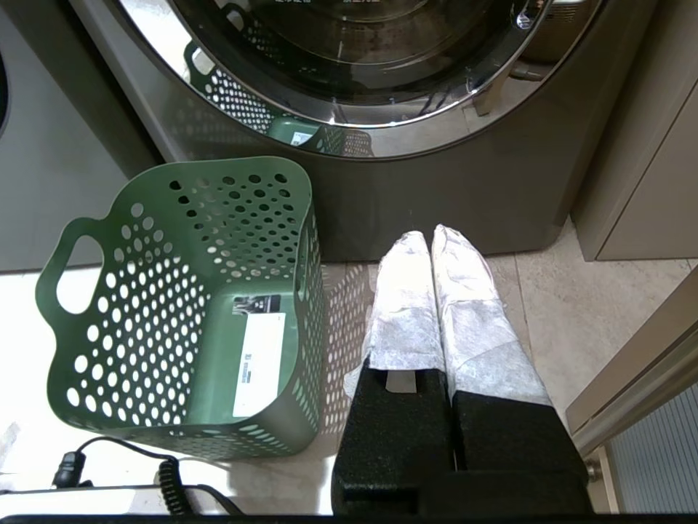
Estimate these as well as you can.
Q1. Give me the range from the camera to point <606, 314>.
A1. 81.0 cm

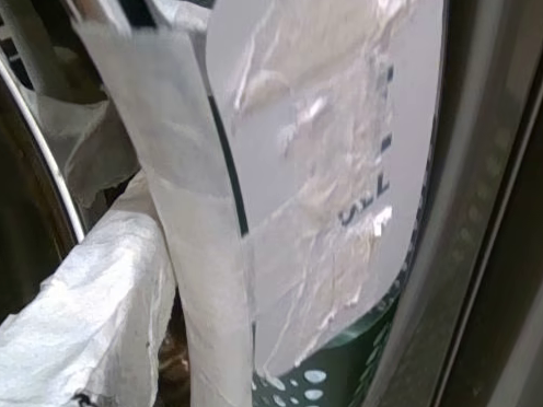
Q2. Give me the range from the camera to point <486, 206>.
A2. 26.6 cm

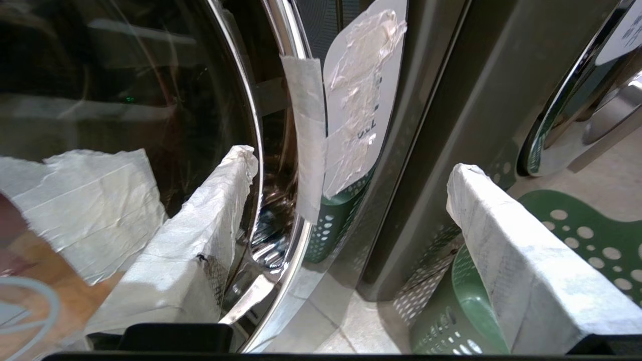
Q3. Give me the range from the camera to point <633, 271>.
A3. 42.5 cm

